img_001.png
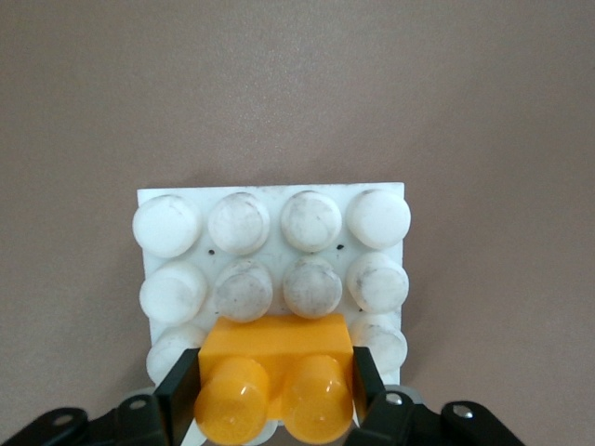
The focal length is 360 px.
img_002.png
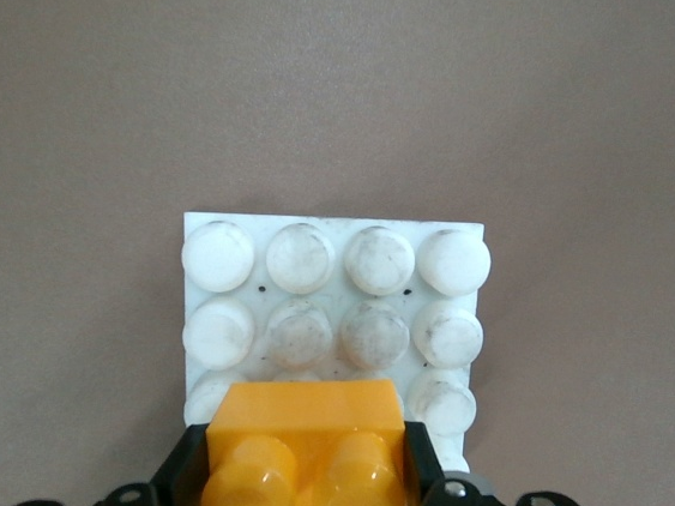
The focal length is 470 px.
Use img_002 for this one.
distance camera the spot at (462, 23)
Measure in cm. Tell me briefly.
Roughly 19.9 centimeters from the viewpoint.
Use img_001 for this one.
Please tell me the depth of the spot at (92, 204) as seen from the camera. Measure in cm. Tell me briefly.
Approximately 17.2 centimeters.
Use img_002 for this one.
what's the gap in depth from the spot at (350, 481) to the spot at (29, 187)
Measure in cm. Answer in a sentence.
The gap is 6.1 centimeters.
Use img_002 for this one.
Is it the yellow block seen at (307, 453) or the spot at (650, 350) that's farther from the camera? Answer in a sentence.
The spot at (650, 350) is deeper.
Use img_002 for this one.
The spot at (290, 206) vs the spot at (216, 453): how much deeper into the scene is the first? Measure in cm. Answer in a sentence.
The spot at (290, 206) sits 6.1 centimeters further back.
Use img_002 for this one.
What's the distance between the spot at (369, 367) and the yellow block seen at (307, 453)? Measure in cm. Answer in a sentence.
The distance is about 5.8 centimeters.
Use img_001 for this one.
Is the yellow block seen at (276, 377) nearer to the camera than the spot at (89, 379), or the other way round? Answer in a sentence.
The yellow block seen at (276, 377) is closer to the camera.
